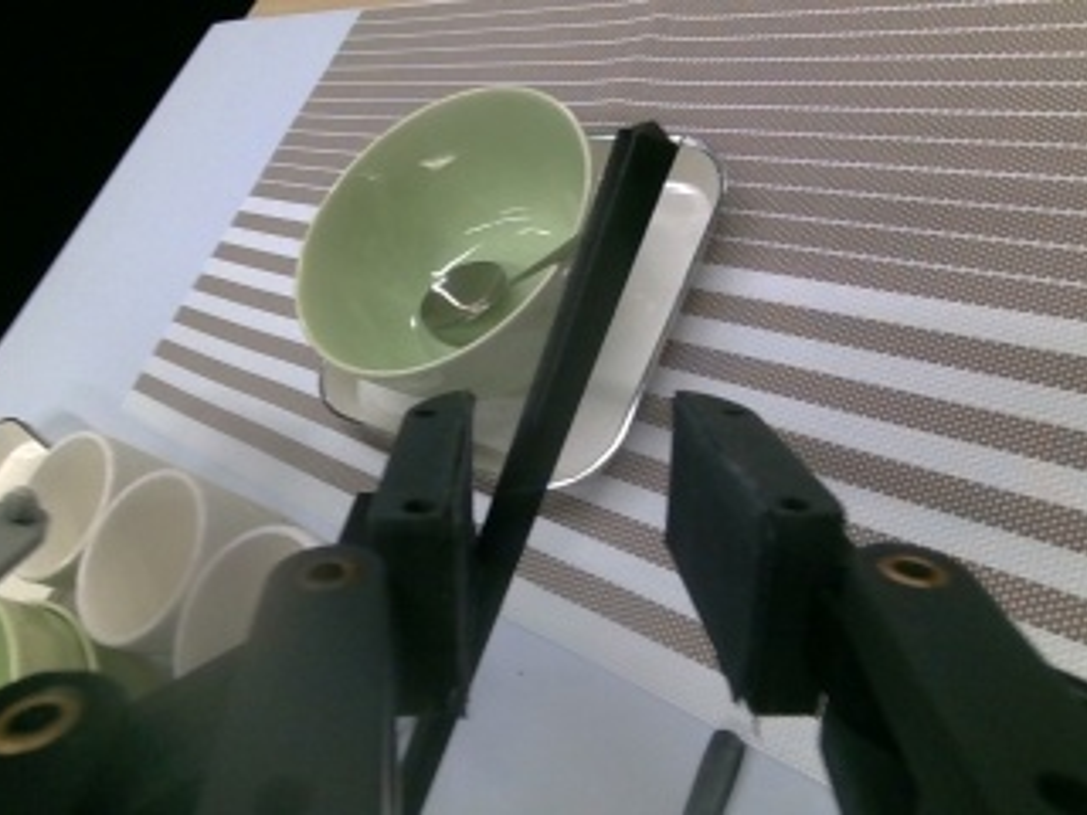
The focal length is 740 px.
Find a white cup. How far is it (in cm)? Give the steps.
Pixel: (222, 602)
Edges: (173, 669), (279, 527)
Span in the image = √((279 - 173)² + (669 - 527)²) = 177 px
Real span ≈ 5.4 cm
Distance = focal length × real span / span in the image = 740 × 5.4 / 177 = 22.6 cm
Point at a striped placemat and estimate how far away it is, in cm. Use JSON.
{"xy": [956, 314], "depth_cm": 23.1}
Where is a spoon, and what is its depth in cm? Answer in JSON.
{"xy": [467, 290], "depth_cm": 30.6}
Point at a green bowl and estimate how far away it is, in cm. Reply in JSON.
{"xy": [463, 191], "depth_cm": 30.6}
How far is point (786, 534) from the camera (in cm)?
7.4
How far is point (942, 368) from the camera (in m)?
0.23
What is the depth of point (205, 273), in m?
0.43
